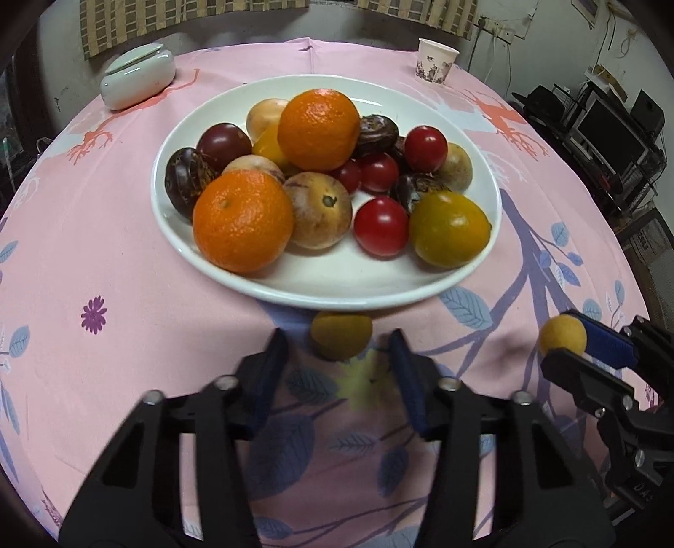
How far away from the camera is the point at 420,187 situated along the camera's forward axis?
0.147 m

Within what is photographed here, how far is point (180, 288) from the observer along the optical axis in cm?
12.9

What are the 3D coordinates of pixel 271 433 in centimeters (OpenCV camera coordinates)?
(-3.1, 7.8, 10.1)

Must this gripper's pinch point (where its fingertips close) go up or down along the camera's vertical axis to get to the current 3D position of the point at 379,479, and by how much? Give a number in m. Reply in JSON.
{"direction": "down", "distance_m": 0.067}

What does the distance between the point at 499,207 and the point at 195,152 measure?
0.194 meters

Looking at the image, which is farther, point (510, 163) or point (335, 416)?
point (510, 163)

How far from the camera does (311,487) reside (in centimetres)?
8.8

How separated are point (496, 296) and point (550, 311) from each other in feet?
0.206

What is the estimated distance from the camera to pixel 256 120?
0.169 m

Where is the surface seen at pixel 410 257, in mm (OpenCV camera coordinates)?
(44, -6, 151)

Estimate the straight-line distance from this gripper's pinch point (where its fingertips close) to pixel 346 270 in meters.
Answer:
0.036

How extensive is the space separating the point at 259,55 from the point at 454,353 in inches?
20.96

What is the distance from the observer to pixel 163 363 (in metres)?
0.107

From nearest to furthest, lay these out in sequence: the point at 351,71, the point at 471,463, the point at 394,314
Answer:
the point at 471,463, the point at 394,314, the point at 351,71

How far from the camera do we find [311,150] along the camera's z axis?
11.5 cm

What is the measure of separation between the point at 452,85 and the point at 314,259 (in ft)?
1.537

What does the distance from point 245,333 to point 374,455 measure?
0.089 meters

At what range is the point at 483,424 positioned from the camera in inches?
2.46

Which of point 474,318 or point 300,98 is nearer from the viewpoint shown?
point 300,98

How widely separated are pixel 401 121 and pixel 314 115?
6.27 inches

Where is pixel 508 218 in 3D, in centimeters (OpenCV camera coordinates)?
(15.7, -4.5, 19.7)

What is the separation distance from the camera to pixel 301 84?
0.718 feet

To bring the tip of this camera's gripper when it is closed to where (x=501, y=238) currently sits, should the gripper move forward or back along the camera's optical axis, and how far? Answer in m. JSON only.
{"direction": "forward", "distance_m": 0.050}

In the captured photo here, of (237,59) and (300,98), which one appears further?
(237,59)

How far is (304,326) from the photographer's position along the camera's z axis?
5.13 inches

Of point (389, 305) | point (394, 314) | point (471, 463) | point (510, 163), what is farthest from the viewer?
point (510, 163)

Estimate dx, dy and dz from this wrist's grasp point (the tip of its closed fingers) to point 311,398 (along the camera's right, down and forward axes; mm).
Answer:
(-12, 27, -18)
